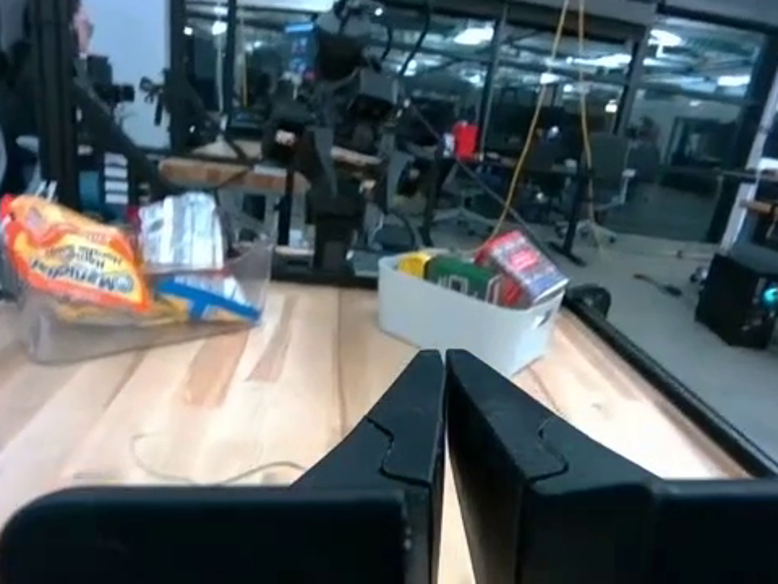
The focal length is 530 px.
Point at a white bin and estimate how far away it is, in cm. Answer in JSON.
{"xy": [433, 317], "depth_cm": 58.2}
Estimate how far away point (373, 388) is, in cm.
51.3
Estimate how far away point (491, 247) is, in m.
0.556
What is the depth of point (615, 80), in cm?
459.7
